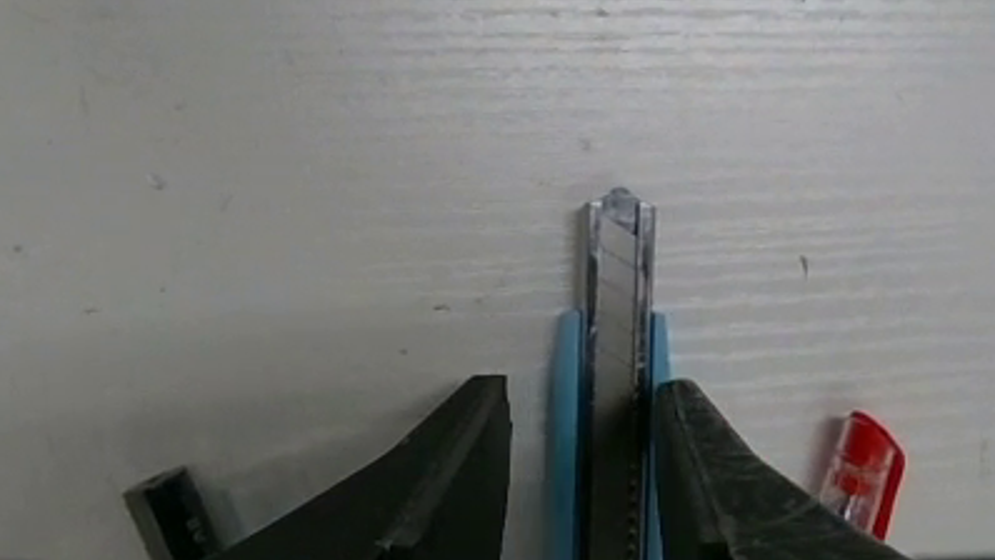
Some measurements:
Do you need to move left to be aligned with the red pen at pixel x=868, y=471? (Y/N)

N

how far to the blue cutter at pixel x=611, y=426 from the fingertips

0.8 cm

